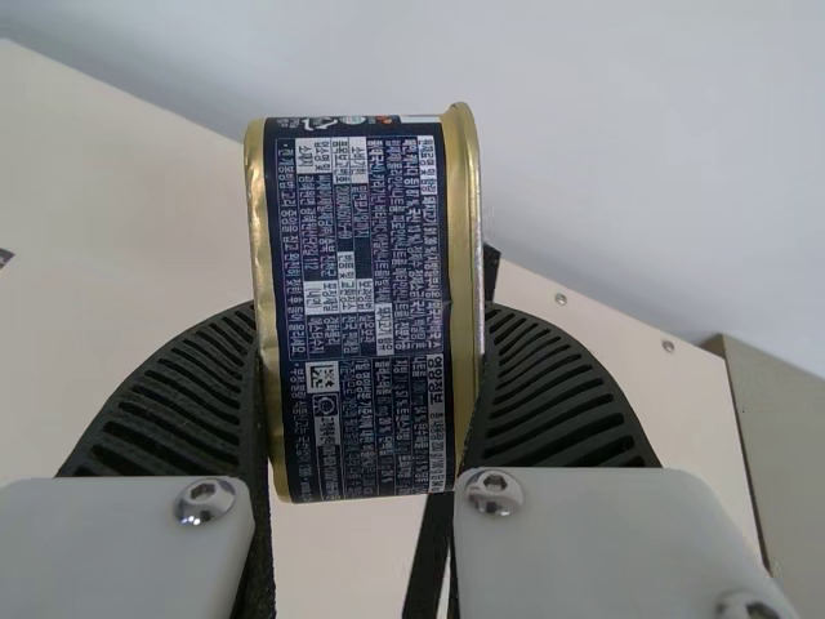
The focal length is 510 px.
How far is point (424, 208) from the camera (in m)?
0.099
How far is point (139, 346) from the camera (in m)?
0.354
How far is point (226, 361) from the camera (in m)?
0.099
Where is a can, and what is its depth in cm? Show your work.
Position in the image: (365, 203)
Opposite edges: (358, 117), (385, 495)
Span in pixels = √((385 - 358)² + (495 - 117)²) = 379 px
Real span ≈ 7.7 cm
Depth = focal length · real span / span in pixels = 510 · 7.7 / 379 = 10.4 cm
